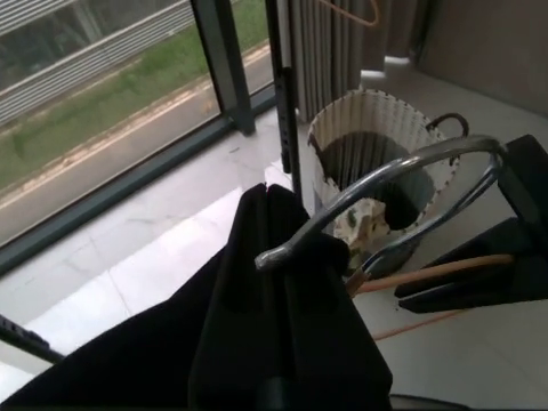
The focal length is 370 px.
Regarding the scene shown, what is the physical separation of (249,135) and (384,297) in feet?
3.02

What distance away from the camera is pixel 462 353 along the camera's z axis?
111.6cm

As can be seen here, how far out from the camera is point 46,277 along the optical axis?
4.365ft

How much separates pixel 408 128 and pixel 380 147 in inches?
5.63

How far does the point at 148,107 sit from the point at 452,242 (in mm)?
1229

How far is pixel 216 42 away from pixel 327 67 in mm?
474

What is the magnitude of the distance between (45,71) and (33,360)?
0.95 m

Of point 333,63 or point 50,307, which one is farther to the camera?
point 333,63

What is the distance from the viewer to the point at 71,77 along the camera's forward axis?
3.963ft

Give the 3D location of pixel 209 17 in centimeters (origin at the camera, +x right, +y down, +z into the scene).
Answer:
(-24.2, -69.6, 136.4)

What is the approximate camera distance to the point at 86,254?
138.7cm

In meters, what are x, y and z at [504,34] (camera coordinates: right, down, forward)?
(0.910, -0.682, 1.595)

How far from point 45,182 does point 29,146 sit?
16.6cm

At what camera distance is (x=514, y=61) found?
161.1cm

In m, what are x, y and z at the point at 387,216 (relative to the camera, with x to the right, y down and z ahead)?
(0.388, 0.038, 1.346)

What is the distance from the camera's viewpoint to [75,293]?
1.29 metres

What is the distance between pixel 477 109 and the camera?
5.549ft

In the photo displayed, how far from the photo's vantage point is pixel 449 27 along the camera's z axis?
1.73 metres

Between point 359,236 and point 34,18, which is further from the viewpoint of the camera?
point 34,18

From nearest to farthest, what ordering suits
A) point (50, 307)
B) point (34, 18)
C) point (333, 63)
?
point (34, 18), point (50, 307), point (333, 63)

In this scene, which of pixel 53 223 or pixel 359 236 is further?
pixel 53 223

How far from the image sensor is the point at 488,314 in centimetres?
117.1

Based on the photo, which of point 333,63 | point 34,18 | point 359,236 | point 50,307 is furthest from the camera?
point 333,63
